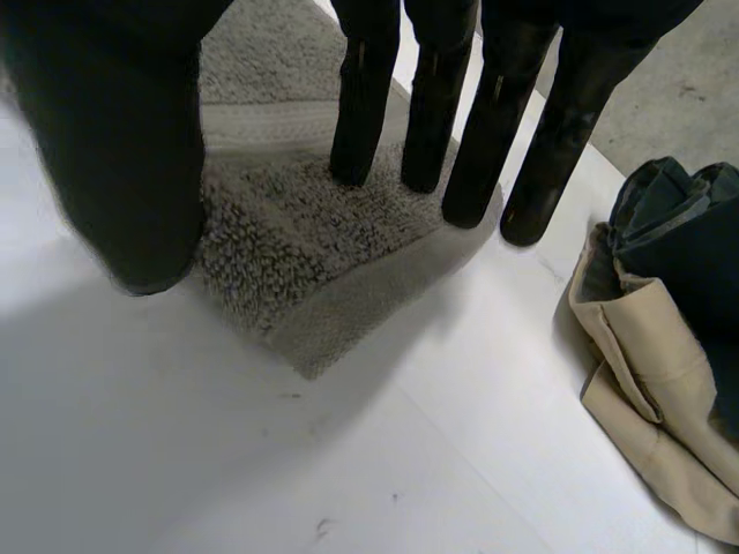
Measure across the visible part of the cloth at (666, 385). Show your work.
Actual size ≈ 5.0 cm
Opposite edges: (601, 424), (707, 361)
Apparent size = √((707 - 601)² + (424 - 361)²) = 123 px
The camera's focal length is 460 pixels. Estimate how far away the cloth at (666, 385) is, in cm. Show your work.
Depth = focal length · actual size / apparent size = 460 · 5.0 / 123 = 18.7 cm
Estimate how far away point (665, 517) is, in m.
0.188
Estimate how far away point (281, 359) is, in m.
0.134
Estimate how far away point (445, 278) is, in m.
0.203
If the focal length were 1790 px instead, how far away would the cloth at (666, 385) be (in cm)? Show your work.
Depth = focal length · actual size / apparent size = 1790 · 5.0 / 123 = 72.8 cm
